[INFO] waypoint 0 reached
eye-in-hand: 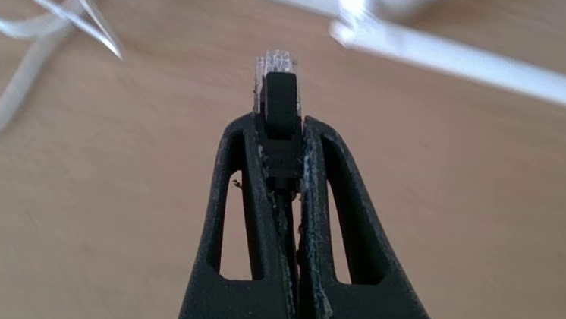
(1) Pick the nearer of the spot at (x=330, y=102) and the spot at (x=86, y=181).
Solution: spot at (x=86, y=181)
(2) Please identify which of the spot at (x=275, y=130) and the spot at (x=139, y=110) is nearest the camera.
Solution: spot at (x=275, y=130)
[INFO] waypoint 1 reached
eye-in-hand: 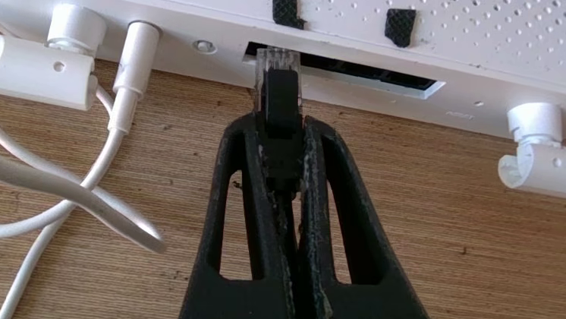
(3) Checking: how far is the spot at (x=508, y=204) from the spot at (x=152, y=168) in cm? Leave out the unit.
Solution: 11.6
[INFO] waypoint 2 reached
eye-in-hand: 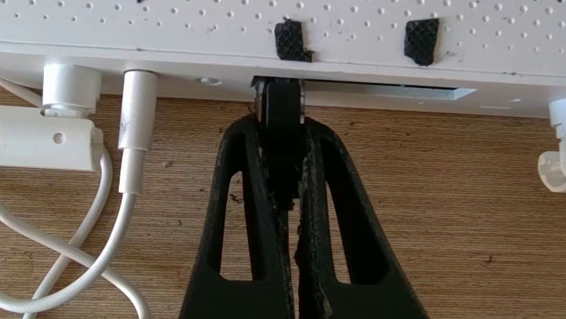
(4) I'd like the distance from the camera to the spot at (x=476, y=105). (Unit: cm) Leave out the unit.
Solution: 14.5
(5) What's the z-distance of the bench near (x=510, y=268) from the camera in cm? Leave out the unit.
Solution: 16.0
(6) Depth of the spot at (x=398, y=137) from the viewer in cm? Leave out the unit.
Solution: 16.1
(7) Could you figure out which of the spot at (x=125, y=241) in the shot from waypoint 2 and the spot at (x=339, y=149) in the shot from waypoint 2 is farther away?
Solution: spot at (x=125, y=241) in the shot from waypoint 2
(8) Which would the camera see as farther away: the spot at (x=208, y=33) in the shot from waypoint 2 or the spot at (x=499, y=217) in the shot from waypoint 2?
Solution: spot at (x=499, y=217) in the shot from waypoint 2
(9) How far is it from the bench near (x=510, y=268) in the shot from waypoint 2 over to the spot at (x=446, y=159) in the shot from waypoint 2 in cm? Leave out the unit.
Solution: 3.8
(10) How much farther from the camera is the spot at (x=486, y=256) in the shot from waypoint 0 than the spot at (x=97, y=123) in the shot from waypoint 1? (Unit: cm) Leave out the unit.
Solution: 10.2
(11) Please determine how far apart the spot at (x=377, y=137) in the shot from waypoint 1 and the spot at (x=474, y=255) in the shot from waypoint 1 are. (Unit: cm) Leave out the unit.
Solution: 4.8
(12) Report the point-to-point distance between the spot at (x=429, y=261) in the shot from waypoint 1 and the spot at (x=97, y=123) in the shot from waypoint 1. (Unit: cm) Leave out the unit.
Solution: 11.2
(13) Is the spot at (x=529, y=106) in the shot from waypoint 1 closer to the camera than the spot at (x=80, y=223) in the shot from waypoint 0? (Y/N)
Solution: Y
